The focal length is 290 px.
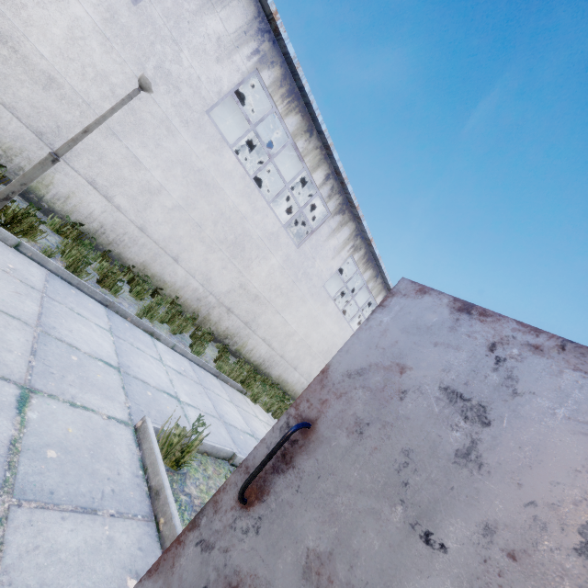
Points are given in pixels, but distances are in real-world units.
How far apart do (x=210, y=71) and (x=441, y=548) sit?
1024 centimetres

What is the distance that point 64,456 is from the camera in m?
2.04

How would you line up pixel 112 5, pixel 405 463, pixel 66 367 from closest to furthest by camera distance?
pixel 405 463, pixel 66 367, pixel 112 5

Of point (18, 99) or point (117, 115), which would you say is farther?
point (117, 115)

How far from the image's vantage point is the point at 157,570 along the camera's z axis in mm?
1272

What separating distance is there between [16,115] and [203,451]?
8003 millimetres

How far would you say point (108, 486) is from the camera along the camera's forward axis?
212cm

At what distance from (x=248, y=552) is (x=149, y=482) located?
5.63ft

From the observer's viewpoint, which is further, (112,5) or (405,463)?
(112,5)

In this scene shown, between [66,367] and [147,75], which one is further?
[147,75]

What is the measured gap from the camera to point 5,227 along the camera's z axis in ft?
14.5

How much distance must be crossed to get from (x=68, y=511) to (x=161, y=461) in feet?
2.76

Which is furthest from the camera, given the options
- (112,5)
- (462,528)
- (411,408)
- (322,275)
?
(322,275)

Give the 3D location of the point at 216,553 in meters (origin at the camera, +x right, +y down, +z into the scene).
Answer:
(-0.32, 1.06, 1.20)

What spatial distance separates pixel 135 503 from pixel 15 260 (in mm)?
3692

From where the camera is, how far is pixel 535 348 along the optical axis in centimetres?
109

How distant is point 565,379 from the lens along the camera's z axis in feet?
3.27

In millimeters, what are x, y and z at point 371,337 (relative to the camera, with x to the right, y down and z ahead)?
(384, 216, 1456)

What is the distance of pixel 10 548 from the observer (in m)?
1.39

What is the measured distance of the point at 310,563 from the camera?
1029mm

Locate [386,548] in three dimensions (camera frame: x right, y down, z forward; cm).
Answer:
(30, 83, 96)

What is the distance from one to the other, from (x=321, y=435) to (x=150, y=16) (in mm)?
9762

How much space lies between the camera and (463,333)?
1254 mm
